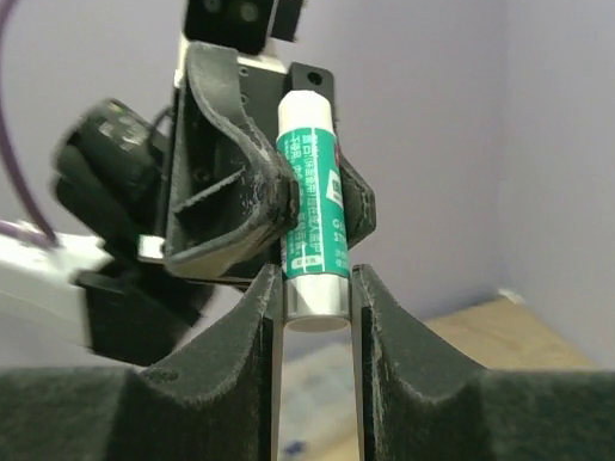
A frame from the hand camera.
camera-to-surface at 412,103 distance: 80.1 centimetres
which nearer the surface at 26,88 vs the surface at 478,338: The surface at 26,88
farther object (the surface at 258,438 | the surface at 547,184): The surface at 547,184
